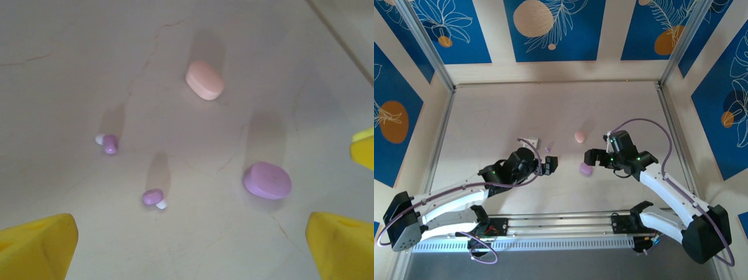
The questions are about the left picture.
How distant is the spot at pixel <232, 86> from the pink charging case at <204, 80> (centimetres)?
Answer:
roughly 6.9 cm
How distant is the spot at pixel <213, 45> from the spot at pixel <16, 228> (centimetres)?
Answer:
roughly 38.6 cm
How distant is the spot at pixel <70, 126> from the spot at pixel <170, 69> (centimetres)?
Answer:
roughly 16.2 cm
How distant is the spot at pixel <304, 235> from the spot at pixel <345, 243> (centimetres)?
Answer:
roughly 25.5 cm
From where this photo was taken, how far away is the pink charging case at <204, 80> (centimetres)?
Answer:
Its depth is about 31.6 cm.
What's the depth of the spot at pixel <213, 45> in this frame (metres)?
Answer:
The spot at pixel <213, 45> sits about 0.396 m away.
